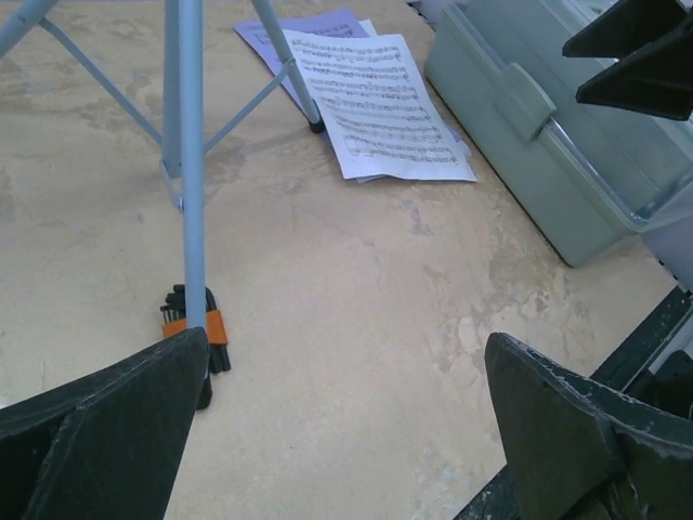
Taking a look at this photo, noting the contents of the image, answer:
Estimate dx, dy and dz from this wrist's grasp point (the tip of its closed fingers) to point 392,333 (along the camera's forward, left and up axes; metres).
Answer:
(0.313, -0.046, -0.047)

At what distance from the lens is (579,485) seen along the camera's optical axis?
0.266 feet

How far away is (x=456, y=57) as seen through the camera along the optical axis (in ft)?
2.189

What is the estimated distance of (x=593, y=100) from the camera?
358 mm

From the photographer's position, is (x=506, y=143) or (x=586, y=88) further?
(x=506, y=143)

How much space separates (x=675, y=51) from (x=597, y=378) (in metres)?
0.349

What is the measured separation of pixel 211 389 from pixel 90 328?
0.108 meters

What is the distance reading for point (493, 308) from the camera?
1.715 feet

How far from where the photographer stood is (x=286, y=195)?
514 millimetres

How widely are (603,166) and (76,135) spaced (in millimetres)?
566

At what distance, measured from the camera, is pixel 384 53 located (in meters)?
0.732

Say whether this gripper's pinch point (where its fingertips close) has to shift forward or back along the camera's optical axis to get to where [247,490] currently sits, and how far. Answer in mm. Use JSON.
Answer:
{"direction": "forward", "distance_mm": 196}

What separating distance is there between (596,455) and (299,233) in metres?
0.430

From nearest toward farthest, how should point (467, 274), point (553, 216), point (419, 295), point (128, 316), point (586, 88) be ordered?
1. point (586, 88)
2. point (128, 316)
3. point (419, 295)
4. point (467, 274)
5. point (553, 216)

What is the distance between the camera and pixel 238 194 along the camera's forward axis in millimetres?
495

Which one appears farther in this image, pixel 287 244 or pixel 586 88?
pixel 287 244

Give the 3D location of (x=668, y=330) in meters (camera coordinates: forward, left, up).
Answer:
(0.606, -0.436, -0.096)

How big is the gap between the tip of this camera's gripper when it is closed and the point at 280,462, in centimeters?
25.7

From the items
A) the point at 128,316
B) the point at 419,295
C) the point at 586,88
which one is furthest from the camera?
the point at 419,295

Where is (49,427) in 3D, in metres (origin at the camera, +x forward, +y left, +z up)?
(0.078, 0.048, -0.027)

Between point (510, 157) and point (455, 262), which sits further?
point (510, 157)

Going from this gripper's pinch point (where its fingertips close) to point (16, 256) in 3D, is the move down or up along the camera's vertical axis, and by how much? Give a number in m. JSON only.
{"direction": "up", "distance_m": 0.028}

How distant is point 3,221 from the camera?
0.398 m

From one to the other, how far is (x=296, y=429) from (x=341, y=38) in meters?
0.588

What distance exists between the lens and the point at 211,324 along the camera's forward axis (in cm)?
39.2

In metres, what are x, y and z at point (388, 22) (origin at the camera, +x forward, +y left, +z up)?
(0.811, -0.074, 0.415)

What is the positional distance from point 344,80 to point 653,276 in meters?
0.532
